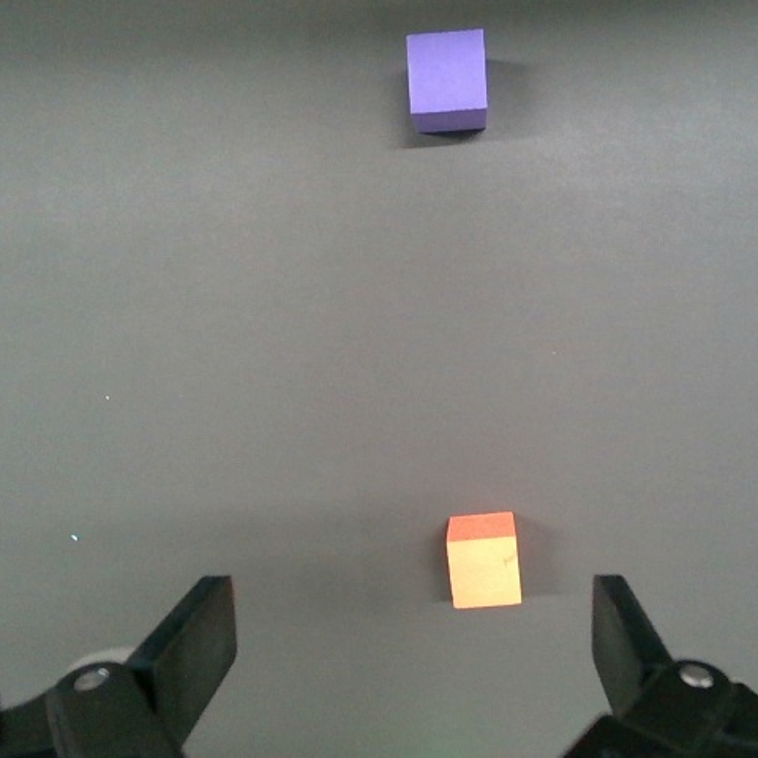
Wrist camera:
Prompt: If objects in the photo were listed from top to bottom, which of the purple block at (447, 79) or the orange block at (484, 559) would come later?
Response: the orange block

Prompt: When a scanner sweeps this picture from top to bottom, does it reach the purple block at (447, 79) earlier than the orange block at (484, 559)?
Response: yes

